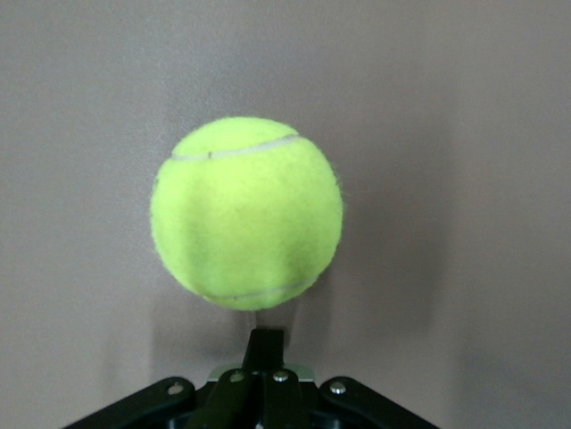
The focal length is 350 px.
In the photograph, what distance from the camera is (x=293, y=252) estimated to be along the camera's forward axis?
0.106 metres

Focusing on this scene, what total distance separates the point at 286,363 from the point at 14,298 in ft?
0.394

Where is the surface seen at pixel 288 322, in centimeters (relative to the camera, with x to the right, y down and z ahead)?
(0.0, 4.7, 15.6)

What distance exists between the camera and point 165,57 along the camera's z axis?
0.471 feet

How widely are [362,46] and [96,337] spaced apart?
172 millimetres

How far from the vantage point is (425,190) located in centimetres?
15.7

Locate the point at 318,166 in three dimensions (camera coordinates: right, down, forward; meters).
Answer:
(0.010, -0.017, 0.112)

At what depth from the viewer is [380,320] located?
159 millimetres

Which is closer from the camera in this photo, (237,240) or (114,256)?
(237,240)

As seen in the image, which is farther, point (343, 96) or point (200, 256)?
point (343, 96)

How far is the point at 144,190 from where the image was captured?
0.147 meters

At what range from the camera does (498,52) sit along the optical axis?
0.155 meters

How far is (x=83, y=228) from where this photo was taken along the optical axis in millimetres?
146

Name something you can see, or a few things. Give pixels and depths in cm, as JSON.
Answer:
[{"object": "ball", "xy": [247, 213], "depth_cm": 10.0}]

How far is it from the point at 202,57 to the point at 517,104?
0.469 feet

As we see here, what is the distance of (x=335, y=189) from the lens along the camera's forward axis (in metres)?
0.119

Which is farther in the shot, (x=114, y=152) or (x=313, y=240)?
(x=114, y=152)

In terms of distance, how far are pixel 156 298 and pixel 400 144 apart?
127 millimetres
